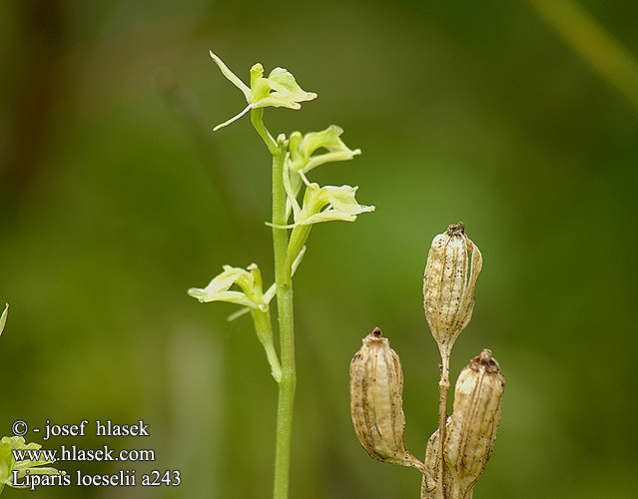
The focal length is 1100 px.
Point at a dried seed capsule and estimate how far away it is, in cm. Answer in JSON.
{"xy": [379, 401], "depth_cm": 9.7}
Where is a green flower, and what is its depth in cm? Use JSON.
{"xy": [245, 284], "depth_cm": 10.7}
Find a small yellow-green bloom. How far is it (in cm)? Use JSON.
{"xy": [266, 89], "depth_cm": 10.4}
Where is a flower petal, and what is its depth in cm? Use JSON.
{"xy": [232, 77], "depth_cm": 10.5}
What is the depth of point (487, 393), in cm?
9.4
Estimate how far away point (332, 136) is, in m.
0.110
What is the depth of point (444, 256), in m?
0.098
